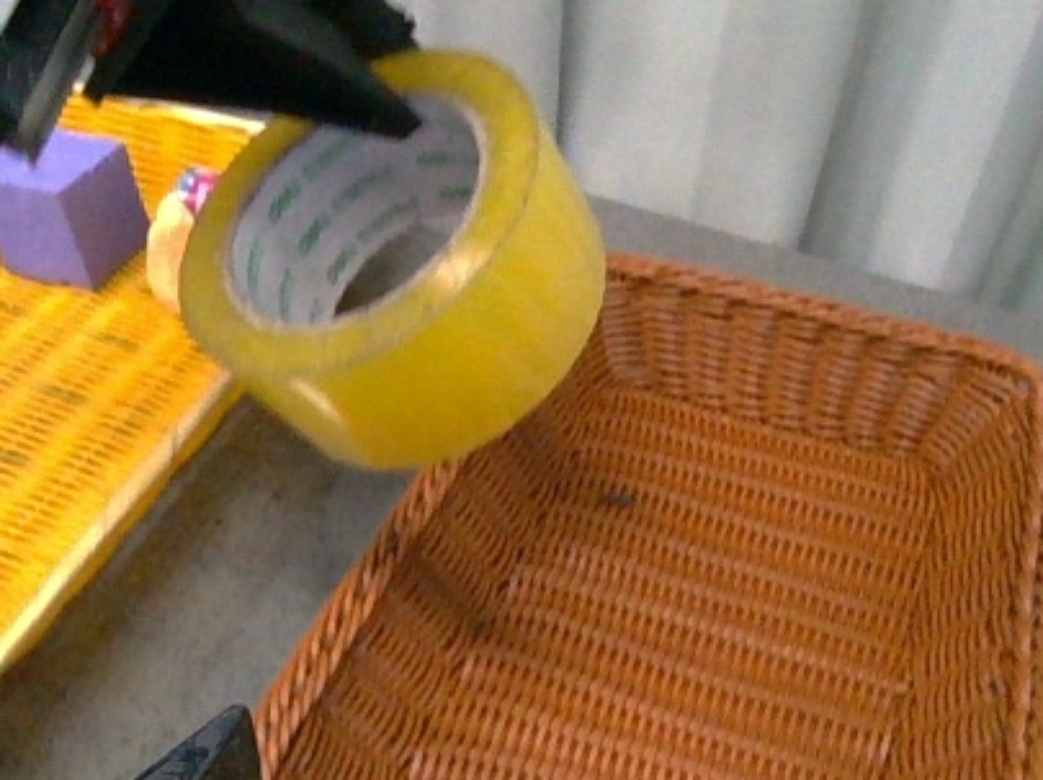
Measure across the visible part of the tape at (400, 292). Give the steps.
Actual size ≈ 10.1 cm
Opposite edges: (229, 370), (568, 174)
Size in the image = √((568 - 229)² + (370 - 174)²) = 392 px
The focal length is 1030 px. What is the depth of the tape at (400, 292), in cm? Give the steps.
Depth = focal length × actual size / size in the image = 1030 × 10.1 / 392 = 26.5 cm
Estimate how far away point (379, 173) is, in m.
0.307
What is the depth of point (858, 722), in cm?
40.0
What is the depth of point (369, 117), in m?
0.278
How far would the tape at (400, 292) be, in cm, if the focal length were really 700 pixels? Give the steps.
Depth = focal length × actual size / size in the image = 700 × 10.1 / 392 = 18.0 cm
